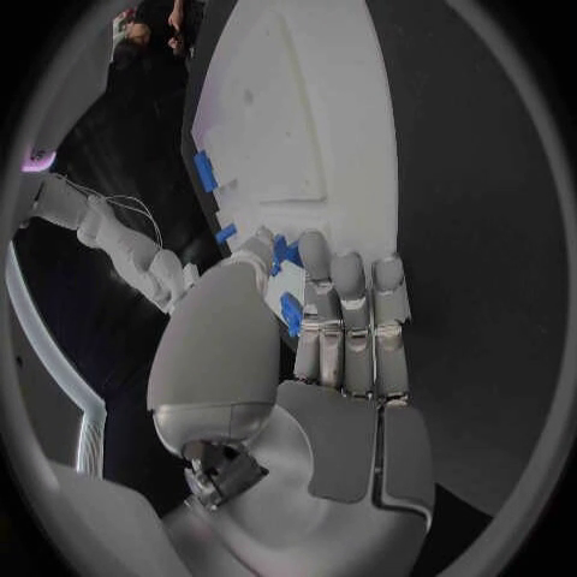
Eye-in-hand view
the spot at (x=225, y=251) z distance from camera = 53.2 cm.
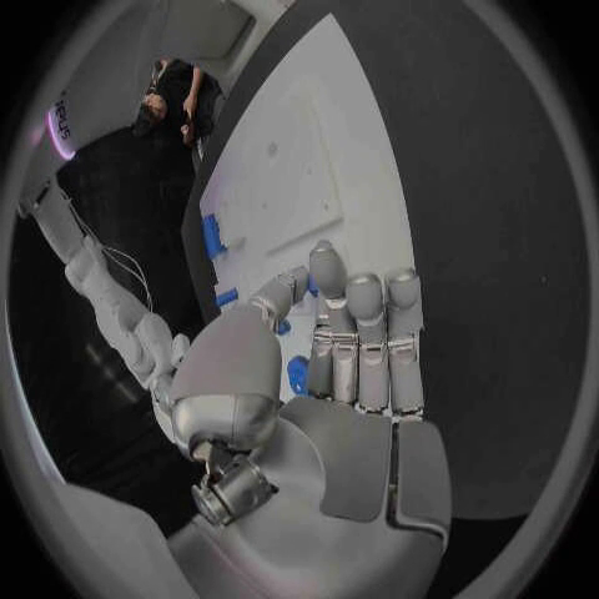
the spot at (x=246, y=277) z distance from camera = 25.5 cm.
